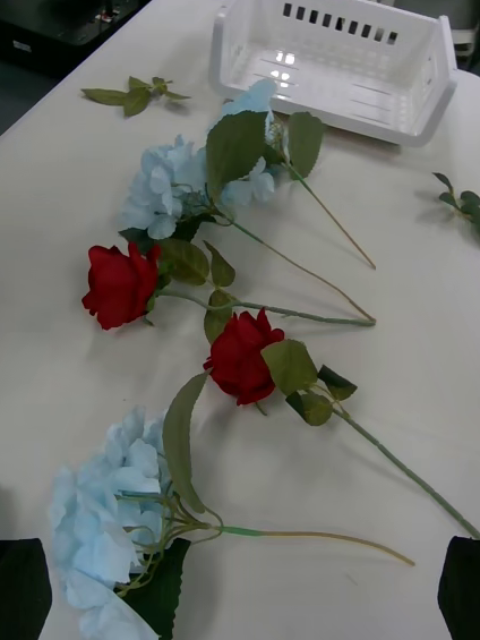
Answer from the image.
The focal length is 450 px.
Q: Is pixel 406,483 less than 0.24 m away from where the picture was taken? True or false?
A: false
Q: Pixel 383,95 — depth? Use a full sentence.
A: Pixel 383,95 lies at roughly 0.821 m from the camera.
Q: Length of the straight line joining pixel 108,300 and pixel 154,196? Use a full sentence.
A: A straight line from pixel 108,300 to pixel 154,196 would be 0.126 m long.
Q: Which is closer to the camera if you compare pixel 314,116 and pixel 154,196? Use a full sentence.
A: Of pixel 314,116 and pixel 154,196, the camera is closer to pixel 154,196.
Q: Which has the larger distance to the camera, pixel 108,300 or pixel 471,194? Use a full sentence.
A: As for pixel 108,300 and pixel 471,194, the farther away is pixel 471,194.
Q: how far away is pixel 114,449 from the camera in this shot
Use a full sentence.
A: The z-distance from the camera to pixel 114,449 is 0.315 m.
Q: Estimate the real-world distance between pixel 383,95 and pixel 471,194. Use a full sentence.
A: The straight-line distance between pixel 383,95 and pixel 471,194 is 0.274 m.
